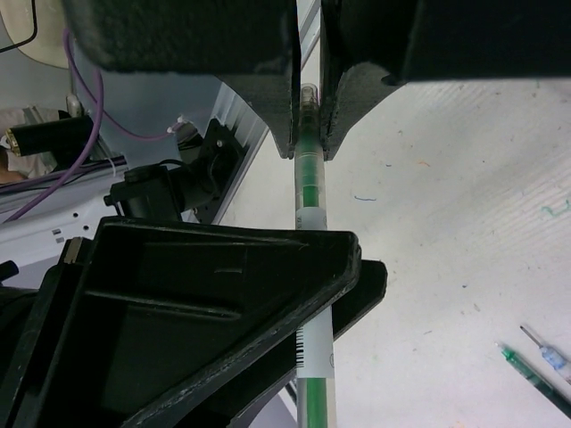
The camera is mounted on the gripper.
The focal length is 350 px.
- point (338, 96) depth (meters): 0.085
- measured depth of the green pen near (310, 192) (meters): 0.109
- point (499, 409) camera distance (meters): 0.307
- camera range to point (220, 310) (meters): 0.098
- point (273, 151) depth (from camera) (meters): 0.411
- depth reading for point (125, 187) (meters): 0.405
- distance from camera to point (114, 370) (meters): 0.101
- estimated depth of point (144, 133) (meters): 0.648
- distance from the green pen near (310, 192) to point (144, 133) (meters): 0.616
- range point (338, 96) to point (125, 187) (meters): 0.375
